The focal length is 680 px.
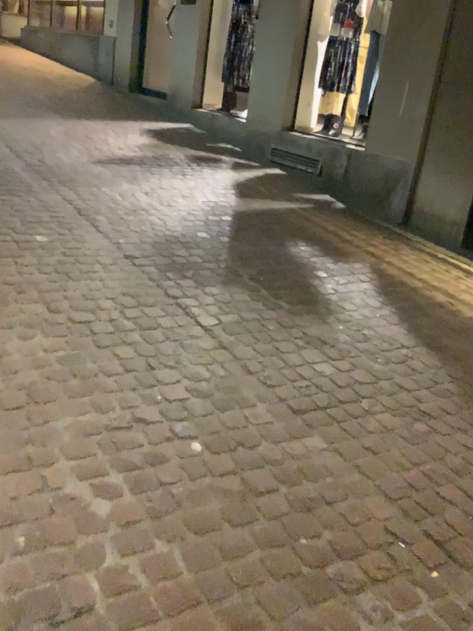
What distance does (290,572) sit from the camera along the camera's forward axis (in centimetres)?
183

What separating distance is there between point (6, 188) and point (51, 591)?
3395mm

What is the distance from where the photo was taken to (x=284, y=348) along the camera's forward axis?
308 cm

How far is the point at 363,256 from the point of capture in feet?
14.9

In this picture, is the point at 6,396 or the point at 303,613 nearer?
the point at 303,613

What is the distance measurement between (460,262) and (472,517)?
9.90 ft

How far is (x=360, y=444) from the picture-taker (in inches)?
97.2

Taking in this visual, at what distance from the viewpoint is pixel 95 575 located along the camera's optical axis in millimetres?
1705

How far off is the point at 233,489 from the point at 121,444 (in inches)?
15.4

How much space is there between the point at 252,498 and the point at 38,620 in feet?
2.40

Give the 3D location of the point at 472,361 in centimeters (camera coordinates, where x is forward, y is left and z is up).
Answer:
(331, -115, -22)

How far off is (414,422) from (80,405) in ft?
4.21

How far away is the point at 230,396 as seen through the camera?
2.61 metres

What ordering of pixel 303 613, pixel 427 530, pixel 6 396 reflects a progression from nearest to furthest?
1. pixel 303 613
2. pixel 427 530
3. pixel 6 396

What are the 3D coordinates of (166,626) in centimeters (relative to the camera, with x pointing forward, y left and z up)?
(160, 16, -72)

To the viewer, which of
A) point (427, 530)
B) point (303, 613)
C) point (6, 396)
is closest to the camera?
point (303, 613)

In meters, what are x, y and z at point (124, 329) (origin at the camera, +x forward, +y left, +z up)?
(2.95, 0.48, -0.06)

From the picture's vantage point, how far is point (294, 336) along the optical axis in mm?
3227

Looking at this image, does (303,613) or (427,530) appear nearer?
(303,613)

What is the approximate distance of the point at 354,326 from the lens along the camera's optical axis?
3.46 m

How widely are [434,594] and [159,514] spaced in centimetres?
78

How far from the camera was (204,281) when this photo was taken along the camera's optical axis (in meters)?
3.65
